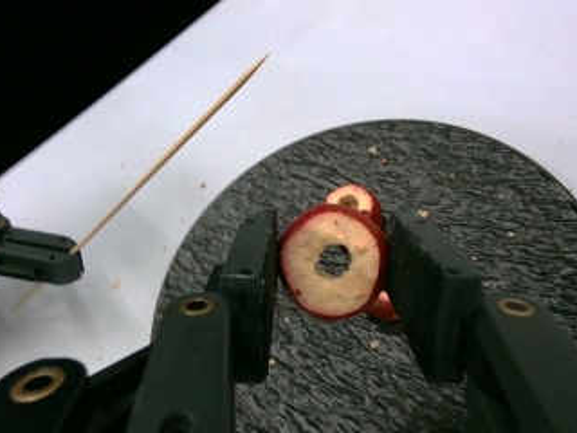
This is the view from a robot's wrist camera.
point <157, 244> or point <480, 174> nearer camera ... point <480, 174>
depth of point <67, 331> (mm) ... 262
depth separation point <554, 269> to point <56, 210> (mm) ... 207
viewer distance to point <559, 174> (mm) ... 194
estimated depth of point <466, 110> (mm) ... 242
